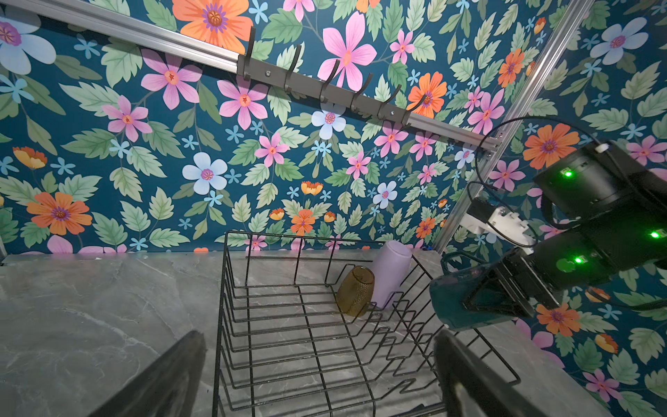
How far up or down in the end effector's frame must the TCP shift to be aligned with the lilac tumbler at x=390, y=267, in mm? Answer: Down: 235 mm.
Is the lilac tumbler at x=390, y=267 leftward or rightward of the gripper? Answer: Right.
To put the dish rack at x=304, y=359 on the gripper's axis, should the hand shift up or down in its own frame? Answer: Down.
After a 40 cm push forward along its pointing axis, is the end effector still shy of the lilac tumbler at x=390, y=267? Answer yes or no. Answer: No.
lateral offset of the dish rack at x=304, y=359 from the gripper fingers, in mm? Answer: Left: 25 mm.
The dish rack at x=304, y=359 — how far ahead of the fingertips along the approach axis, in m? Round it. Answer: About 0.20 m.
